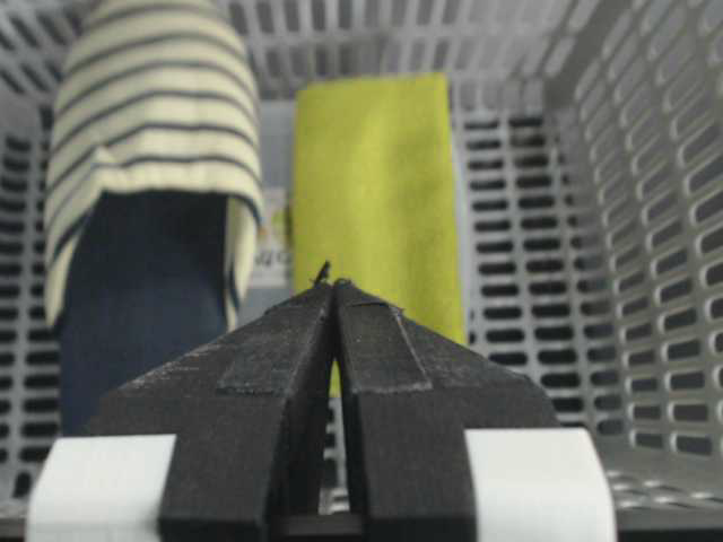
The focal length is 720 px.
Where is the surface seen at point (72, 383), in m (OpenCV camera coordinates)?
(-0.135, 0.058, 0.353)

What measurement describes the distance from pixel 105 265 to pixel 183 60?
115 millimetres

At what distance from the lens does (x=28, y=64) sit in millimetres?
471

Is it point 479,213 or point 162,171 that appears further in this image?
point 479,213

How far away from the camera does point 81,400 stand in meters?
0.349

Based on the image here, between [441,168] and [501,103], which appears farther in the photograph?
[501,103]

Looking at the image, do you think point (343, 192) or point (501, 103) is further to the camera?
point (501, 103)

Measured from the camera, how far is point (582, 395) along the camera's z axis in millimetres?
454

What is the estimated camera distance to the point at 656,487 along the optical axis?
0.370m

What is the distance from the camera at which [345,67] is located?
48.2cm

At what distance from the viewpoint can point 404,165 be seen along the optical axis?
0.376m

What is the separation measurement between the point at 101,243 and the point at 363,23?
209 mm

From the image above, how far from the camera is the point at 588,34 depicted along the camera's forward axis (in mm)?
453

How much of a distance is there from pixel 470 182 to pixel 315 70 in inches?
5.15

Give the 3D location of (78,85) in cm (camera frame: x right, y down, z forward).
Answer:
(-14.5, -9.7, 38.4)

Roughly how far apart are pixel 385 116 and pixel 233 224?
99mm

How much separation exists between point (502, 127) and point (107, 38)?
0.270 m

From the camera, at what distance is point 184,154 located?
34.7 centimetres

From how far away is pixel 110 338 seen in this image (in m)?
0.358

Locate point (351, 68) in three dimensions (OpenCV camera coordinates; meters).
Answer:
(0.002, -0.133, 0.483)

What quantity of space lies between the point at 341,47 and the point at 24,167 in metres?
0.246
